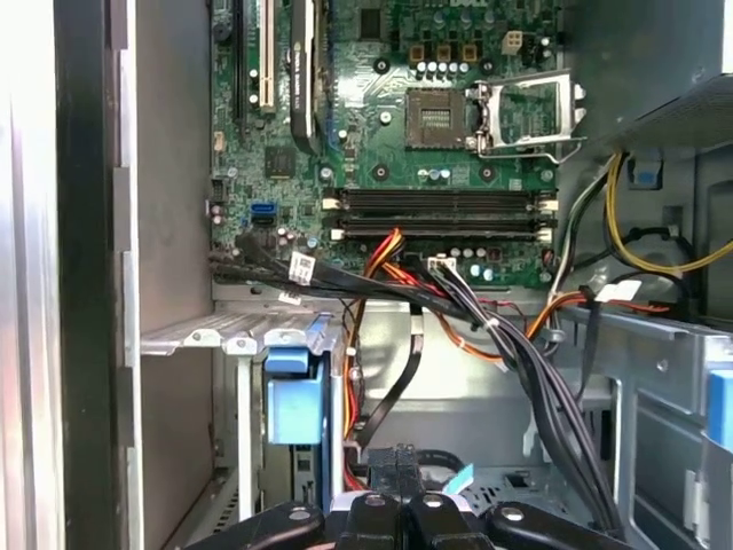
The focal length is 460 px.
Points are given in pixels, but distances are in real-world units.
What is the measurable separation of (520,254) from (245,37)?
246 mm

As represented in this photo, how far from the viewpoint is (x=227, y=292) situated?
1.092 ft

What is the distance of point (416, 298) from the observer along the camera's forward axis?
262 millimetres

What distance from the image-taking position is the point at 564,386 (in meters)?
0.25

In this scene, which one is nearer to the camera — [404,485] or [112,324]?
[404,485]

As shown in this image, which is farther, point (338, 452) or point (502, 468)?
point (502, 468)

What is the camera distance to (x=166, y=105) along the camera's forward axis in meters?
0.25

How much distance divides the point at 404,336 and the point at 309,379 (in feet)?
0.54

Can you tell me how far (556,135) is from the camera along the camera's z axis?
0.30 meters

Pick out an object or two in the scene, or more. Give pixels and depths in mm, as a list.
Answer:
- green board (435,127): 319 mm

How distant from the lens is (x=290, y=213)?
32.1 centimetres

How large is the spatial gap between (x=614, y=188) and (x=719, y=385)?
165 millimetres

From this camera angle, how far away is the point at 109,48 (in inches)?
6.54

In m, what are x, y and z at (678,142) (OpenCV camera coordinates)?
(0.196, -0.085, 0.280)

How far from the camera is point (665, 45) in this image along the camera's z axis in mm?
216

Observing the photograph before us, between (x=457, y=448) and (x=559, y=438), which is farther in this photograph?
(x=457, y=448)

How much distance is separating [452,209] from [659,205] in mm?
157

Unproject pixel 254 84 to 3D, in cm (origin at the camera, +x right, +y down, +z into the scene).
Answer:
(-7.6, -13.5, 31.3)
